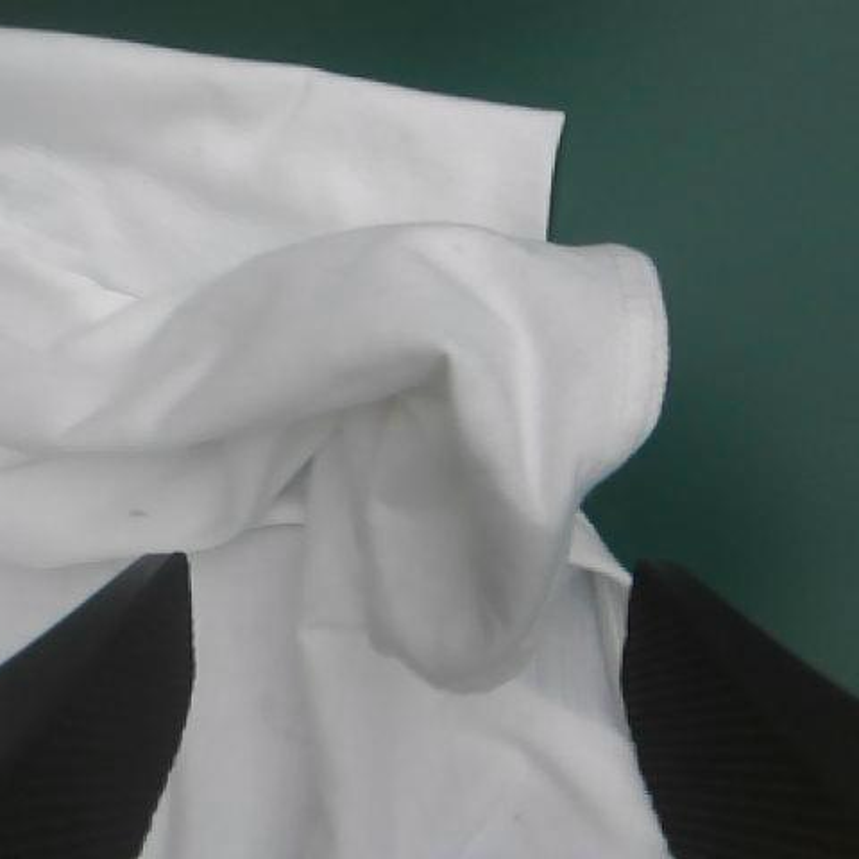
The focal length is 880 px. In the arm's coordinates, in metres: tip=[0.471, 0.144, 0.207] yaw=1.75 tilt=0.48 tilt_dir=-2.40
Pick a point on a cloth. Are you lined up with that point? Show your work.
Cloth: at (362, 464)
Spot straight below the gripper: (521, 525)
Offset right in the picture ≈ -0.040 m
Offset up in the picture ≈ 0.015 m
Picture right, in the arm's axes = (cos(yaw), sin(yaw)) = (cos(1.75), sin(1.75)) = (-0.178, 0.984)
Picture up, in the arm's axes = (-sin(yaw), cos(yaw)) = (-0.984, -0.178)
Move = offset right * picture right + offset up * picture up = -0.040 * (-0.178, 0.984) + 0.015 * (-0.984, -0.178) = (-0.008, -0.042) m
Target = tip + move = (0.471, 0.144) + (-0.008, -0.042) = (0.463, 0.102) m
Length of the move = sqrt((-0.008)^2 + (-0.042)^2) = 0.043 m
Lined up (within 0.02 m)? 0.043 >= 0.02, so no
